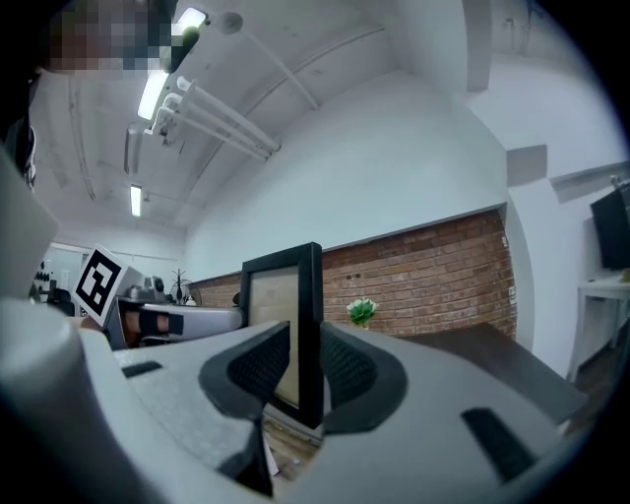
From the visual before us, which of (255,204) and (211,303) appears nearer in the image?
(255,204)

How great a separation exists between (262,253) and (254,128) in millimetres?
1390

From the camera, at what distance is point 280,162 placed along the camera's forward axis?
151.9 cm

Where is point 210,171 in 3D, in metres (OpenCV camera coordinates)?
(-1.644, -1.332, 2.059)

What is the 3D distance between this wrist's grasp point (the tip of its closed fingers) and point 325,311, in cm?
115.1

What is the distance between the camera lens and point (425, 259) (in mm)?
805

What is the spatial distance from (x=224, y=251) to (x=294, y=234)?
4.308ft

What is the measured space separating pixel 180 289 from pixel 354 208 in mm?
3954

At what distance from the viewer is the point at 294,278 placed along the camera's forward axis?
0.113 meters

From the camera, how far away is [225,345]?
6.5 centimetres

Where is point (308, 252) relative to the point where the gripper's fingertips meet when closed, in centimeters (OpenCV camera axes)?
(0.7, -5.2, 0.7)

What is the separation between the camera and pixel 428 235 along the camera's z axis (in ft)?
2.649

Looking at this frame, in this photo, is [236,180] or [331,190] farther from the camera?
[236,180]

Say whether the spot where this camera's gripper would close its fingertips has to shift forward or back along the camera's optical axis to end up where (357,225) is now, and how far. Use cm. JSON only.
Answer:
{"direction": "forward", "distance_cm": 85.3}

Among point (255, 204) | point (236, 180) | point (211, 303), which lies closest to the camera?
point (255, 204)

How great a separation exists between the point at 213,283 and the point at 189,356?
2946mm

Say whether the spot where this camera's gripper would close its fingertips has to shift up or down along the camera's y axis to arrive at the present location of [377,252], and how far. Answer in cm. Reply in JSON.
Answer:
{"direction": "up", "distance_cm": 4.2}

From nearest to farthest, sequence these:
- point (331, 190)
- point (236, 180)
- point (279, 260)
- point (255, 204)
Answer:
1. point (279, 260)
2. point (331, 190)
3. point (255, 204)
4. point (236, 180)

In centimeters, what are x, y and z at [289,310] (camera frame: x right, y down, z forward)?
(-1.4, 4.7, 11.1)

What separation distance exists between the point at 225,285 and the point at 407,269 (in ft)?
7.686

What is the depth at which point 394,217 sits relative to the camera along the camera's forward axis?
0.829 metres

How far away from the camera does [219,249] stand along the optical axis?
2105 millimetres

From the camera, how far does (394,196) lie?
83.7 centimetres

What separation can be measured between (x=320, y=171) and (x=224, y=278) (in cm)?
205.6

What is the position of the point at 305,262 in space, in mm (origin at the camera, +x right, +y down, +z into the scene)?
(-2, 9, 112)

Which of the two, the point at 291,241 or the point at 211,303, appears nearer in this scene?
the point at 291,241

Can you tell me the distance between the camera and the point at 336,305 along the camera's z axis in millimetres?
1114
